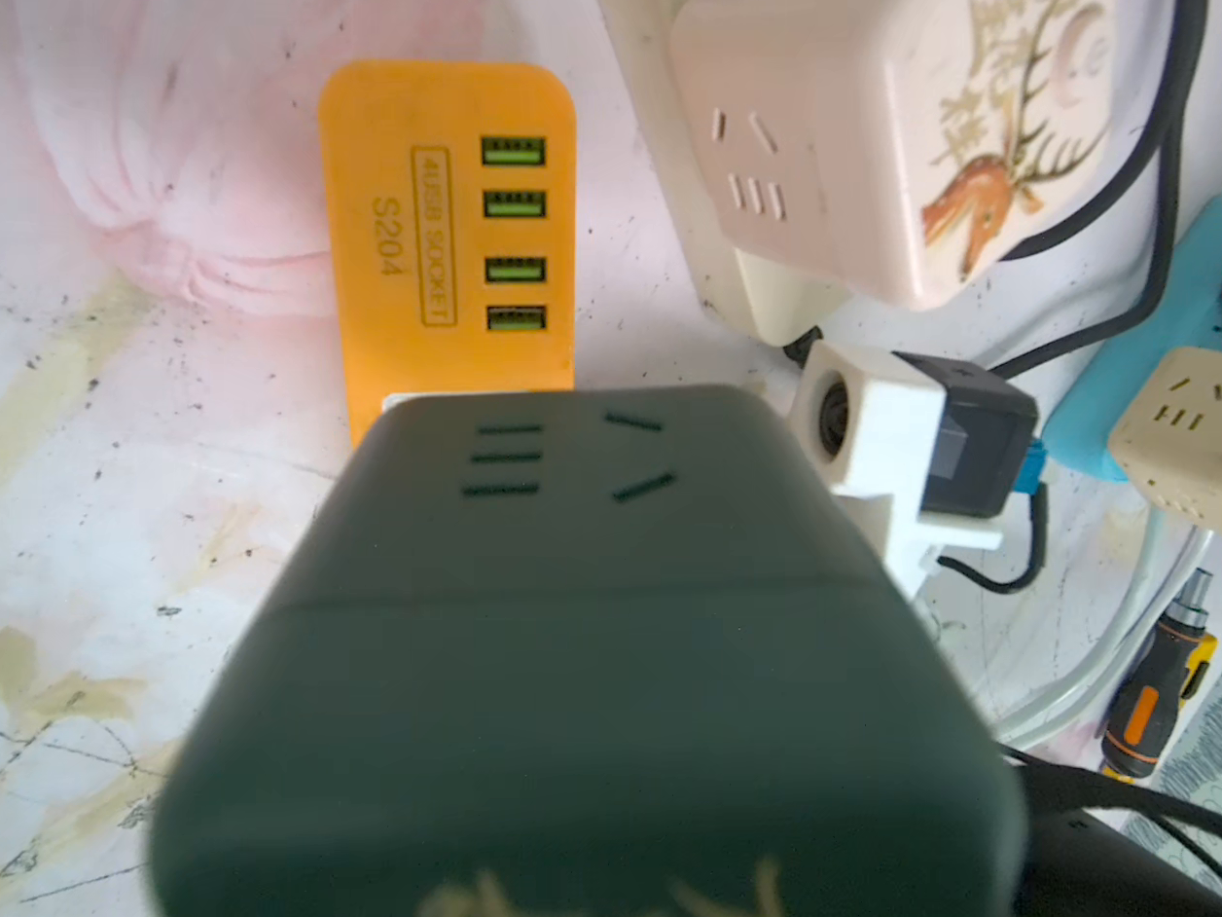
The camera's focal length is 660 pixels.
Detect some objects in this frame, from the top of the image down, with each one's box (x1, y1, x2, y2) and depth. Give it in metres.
- orange power strip: [319, 61, 576, 446], 0.129 m
- cream cube socket: [788, 340, 947, 511], 0.149 m
- black orange screwdriver: [1102, 569, 1218, 781], 0.468 m

